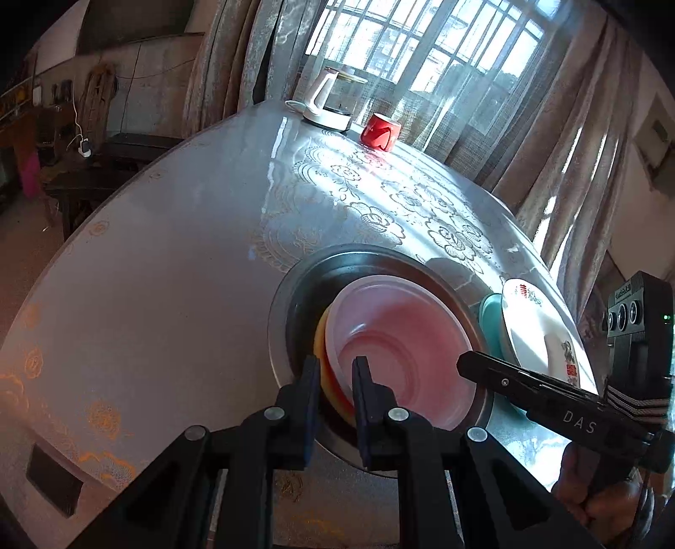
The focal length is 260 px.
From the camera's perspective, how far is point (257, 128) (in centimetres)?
44.4

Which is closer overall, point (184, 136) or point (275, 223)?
point (275, 223)

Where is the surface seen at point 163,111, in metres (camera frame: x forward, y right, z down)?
(0.876, -0.906, -0.967)

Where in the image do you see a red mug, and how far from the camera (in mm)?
[380, 131], 534 mm

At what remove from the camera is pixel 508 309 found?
0.27 m

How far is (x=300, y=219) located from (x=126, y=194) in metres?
0.23

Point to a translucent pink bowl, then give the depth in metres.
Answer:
(401, 351), 0.182 metres

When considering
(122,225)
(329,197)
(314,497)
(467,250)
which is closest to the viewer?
(314,497)

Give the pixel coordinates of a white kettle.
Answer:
[327,101]

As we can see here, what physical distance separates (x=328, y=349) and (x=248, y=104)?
1.07 metres

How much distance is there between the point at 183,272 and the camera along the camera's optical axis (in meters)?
0.20

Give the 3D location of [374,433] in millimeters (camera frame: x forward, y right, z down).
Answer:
(72, 12, 43)

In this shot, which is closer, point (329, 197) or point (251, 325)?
point (251, 325)

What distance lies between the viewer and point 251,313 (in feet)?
0.65

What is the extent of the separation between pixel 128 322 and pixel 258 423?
15.7 centimetres

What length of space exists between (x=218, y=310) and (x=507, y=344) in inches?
10.83

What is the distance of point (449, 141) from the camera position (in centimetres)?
94.6

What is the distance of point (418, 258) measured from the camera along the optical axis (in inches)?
12.97

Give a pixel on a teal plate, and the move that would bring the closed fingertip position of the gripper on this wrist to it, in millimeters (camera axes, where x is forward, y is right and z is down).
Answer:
[490,313], offset (162, 200, -12)

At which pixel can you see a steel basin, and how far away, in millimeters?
(279, 334), 137 millimeters

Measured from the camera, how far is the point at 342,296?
0.500 feet

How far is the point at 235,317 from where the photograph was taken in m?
0.19
